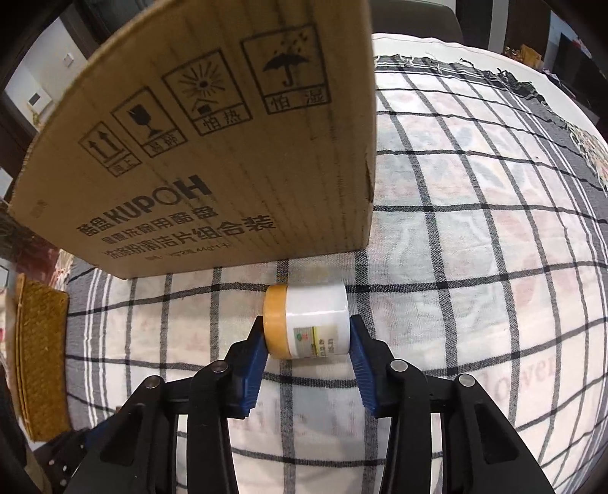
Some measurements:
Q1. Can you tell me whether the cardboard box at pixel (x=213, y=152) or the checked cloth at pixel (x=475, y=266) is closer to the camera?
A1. The cardboard box.

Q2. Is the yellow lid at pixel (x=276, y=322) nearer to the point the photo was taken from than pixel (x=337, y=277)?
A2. Yes.

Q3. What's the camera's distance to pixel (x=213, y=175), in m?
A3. 0.074 m.

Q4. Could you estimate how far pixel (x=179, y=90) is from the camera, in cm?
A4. 4.1 cm.

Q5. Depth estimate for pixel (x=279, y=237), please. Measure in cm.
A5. 12.3 cm.

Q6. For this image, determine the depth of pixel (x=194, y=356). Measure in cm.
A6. 14.7 cm.

